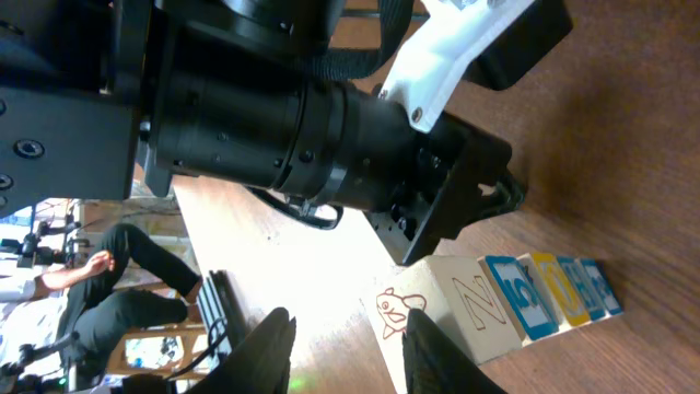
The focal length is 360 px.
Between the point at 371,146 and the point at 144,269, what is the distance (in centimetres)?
174.8

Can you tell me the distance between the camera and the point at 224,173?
0.142 metres

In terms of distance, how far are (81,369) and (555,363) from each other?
1638 mm

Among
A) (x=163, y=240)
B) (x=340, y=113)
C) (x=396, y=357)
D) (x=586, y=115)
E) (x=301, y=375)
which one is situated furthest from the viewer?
(x=163, y=240)

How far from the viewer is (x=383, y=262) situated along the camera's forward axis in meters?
0.304

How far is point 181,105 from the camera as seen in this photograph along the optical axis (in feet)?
0.408

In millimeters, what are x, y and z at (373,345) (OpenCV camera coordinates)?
(23, 126, 299)

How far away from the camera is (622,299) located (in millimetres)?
183

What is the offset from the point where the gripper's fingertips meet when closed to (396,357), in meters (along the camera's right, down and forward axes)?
(0.014, 0.011, 0.007)

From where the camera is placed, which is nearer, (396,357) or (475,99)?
(396,357)

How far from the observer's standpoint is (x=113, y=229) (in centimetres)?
156.6

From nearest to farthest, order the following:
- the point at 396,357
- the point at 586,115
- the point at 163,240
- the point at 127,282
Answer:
the point at 396,357
the point at 586,115
the point at 127,282
the point at 163,240

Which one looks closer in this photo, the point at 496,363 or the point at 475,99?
the point at 496,363

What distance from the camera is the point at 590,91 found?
0.207m

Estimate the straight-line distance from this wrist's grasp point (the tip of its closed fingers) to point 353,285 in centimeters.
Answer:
23.6

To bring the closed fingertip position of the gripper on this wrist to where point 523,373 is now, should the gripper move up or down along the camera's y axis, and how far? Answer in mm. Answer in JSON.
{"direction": "down", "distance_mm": 73}

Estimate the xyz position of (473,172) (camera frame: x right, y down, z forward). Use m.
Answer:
(0.052, -0.010, 0.146)

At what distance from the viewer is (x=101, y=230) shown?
5.927ft

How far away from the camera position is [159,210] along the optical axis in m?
2.082

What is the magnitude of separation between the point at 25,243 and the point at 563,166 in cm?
206.6

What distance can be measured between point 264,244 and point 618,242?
36.5 cm

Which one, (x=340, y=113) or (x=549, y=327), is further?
(x=340, y=113)

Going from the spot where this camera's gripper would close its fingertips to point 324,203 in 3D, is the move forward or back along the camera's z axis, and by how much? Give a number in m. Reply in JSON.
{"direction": "forward", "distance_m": 0.068}

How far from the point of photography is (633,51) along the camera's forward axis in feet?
0.637

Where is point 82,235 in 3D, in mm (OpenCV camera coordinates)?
(-1308, 198, 1740)

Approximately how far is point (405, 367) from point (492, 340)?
2.5cm
